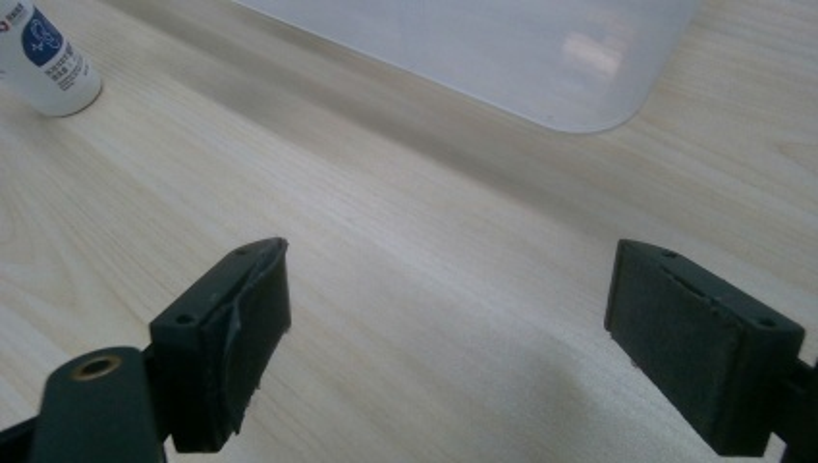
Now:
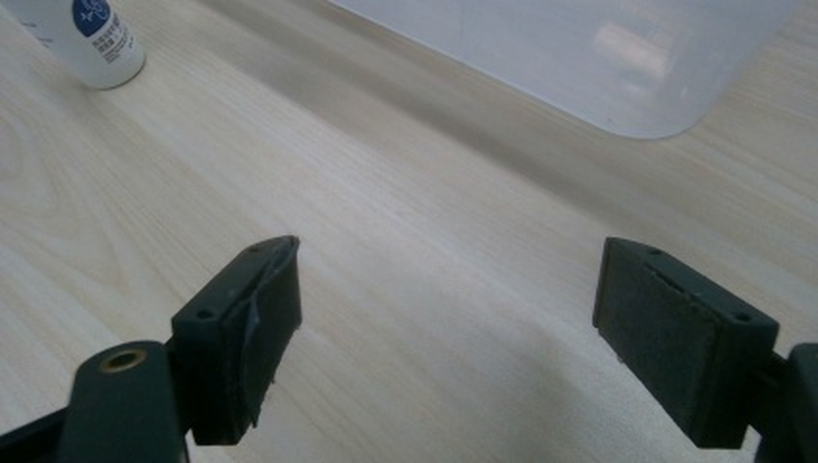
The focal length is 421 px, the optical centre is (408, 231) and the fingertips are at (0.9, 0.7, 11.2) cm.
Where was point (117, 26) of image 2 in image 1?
[70, 55]
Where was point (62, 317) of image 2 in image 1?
[14, 341]
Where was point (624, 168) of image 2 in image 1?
[566, 163]
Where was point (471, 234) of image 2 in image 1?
[419, 235]
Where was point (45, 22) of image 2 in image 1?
out of view
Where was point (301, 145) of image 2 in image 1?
[255, 159]
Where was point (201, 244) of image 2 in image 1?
[155, 260]
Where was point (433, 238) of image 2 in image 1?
[382, 241]
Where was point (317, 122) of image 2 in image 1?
[270, 136]
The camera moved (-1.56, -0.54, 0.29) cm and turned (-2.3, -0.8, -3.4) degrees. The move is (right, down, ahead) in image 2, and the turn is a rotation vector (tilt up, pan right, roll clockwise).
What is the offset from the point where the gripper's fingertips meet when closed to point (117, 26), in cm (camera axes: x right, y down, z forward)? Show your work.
Same point in image 1: (70, 55)
Lens distortion: small
With the camera's turn undone = (70, 55) rotated by (2.3, 0.8, 3.4) degrees = (85, 17)
Parallax in x = 85 − 117 = -32 px
Pixels from centre = 85 − 408 = -323 px
Depth = (focal length × move right − pixels from centre × move ahead) ÷ parallax = (421 × (-1.56) − (-323) × 0.29) ÷ (-32) = (-656.76 − (-93.67)) ÷ (-32) = -563.09 ÷ (-32) = 17.6 cm
Right of the camera ≈ -12.3 cm
Down from the camera ≈ -8.7 cm
Offset = (right, down, depth) − fingertips = (-12.3, -8.7, 17.6) − (0.9, 0.7, 11.2) = (-13.2, -9.4, 6.4) cm
If I closed now, would that point be between the fingertips? no
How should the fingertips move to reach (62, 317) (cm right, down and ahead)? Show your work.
Same point in image 1: (14, 341)
Lens distortion: small
With the camera's turn undone = (14, 341) rotated by (2.3, 0.8, 3.4) degrees = (23, 299)
Parallax in x = 23 − 62 = -39 px
Pixels from centre = 23 − 408 = -385 px
Depth = (focal length × move right − pixels from centre × move ahead) ÷ parallax = (421 × (-1.56) − (-385) × 0.29) ÷ (-39) = (-656.76 − (-111.65)) ÷ (-39) = -545.11 ÷ (-39) = 14.0 cm
Right of the camera = (x − centre x) × depth ÷ focal length = (62 − 408) × 14.0 ÷ 421 = -11.5 cm
Down from the camera = (y − centre y) × depth ÷ focal length = (317 − 231) × 14.0 ÷ 421 = 2.9 cm
Offset = (right, down, depth) − fingertips = (-11.5, 2.9, 14.0) − (0.9, 0.7, 11.2) = (-12.4, 2.2, 2.8) cm
If I closed now, would that point be between the fingertips? no
